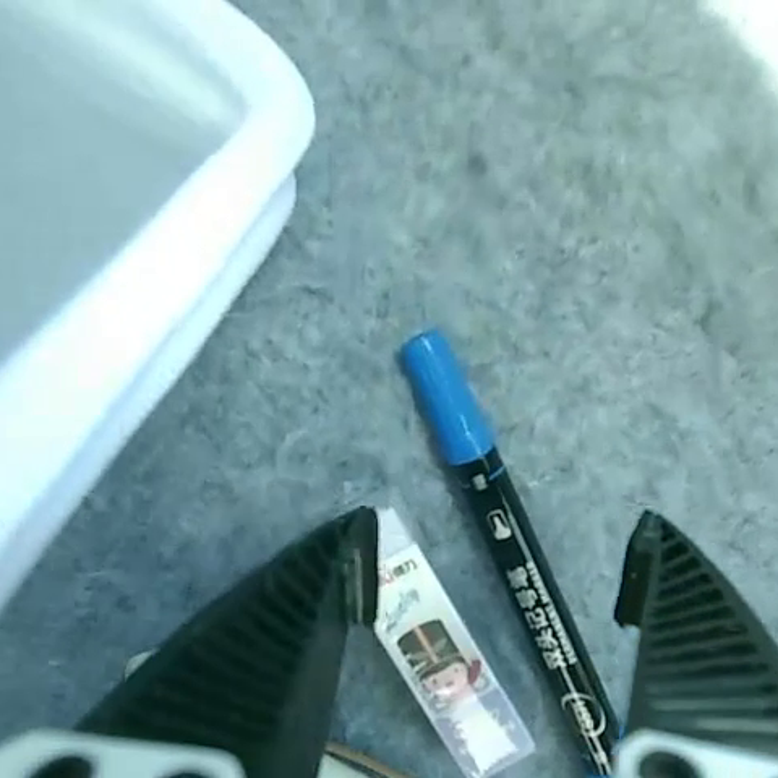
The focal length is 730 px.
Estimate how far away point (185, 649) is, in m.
0.091
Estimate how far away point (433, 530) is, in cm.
15.5
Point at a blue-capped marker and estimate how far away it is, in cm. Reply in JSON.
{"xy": [524, 568], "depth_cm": 14.6}
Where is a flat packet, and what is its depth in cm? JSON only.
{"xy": [443, 657], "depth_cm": 14.3}
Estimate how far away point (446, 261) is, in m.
0.144
